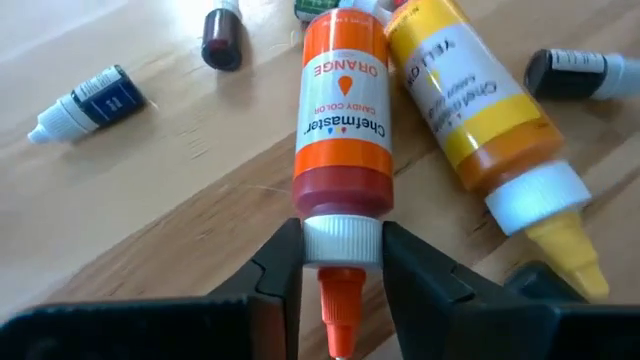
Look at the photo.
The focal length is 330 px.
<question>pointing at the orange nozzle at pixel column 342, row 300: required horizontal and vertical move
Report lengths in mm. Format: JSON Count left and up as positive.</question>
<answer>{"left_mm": 4, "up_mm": -10}</answer>
